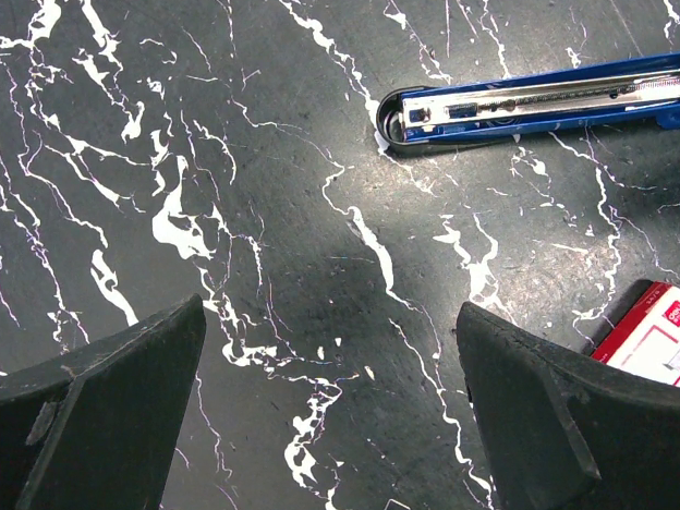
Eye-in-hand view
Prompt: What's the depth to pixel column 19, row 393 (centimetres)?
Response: roughly 6.6 cm

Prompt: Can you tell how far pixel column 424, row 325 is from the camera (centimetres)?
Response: roughly 23.1 cm

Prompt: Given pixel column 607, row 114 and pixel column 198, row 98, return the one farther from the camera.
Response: pixel column 198, row 98

